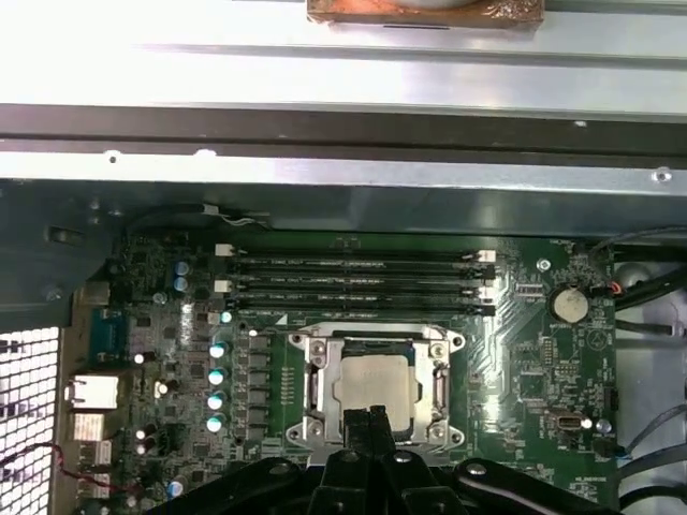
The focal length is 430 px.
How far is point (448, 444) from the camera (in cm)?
24.5
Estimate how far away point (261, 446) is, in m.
0.245
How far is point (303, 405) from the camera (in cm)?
24.6
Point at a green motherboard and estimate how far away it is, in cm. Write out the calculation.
Location: (261, 332)
Endpoints: (134, 372), (614, 362)
Apparent span = sqrt((614 - 134)^2 + (372 - 362)^2) = 480 px
Actual span: about 28.2 cm
Depth = focal length * actual span / apparent span = 430 * 28.2 / 480 = 25.3 cm
